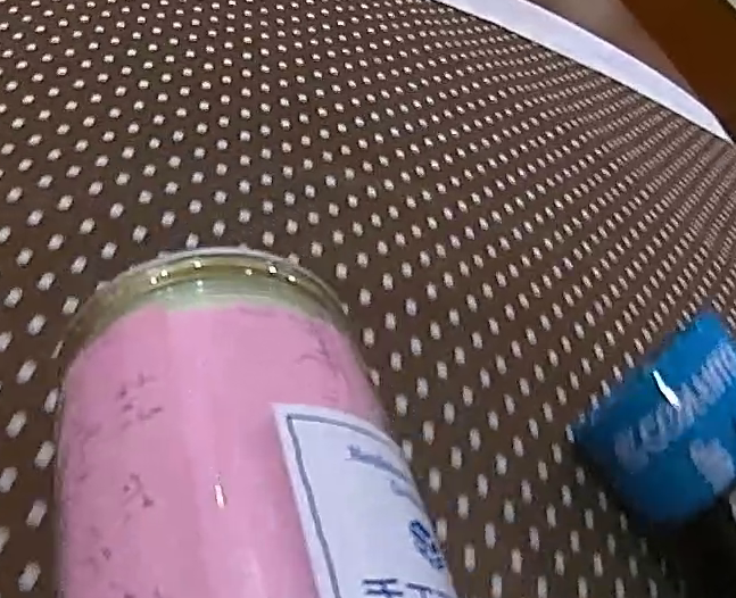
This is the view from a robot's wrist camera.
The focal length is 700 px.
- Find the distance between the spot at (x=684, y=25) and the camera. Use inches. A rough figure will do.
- 34 in
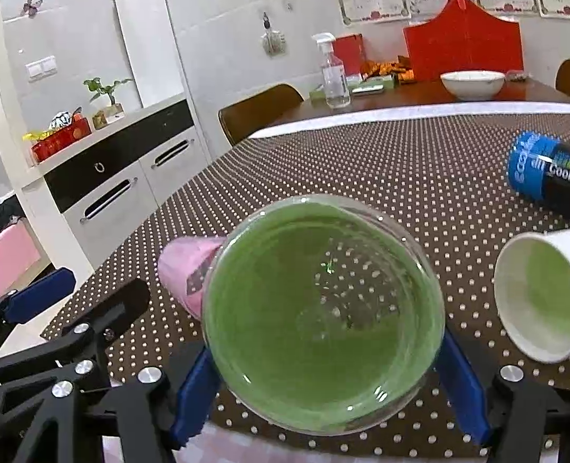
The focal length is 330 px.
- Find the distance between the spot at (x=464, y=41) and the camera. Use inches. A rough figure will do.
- 33 in
